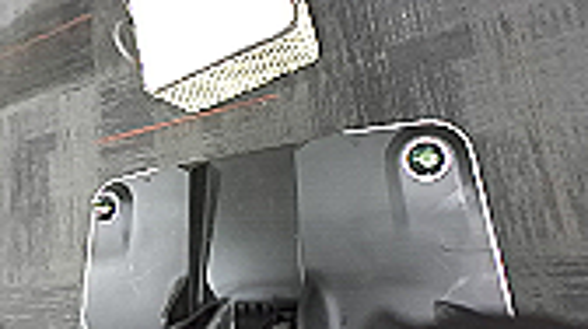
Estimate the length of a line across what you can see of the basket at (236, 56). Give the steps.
Real size ≈ 40.0 cm
Edge pixels: (141, 56), (316, 56)
Apparent size = 316 - 141 = 175 px
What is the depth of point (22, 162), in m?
1.093
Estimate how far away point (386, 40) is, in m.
0.684
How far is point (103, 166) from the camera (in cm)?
95.5
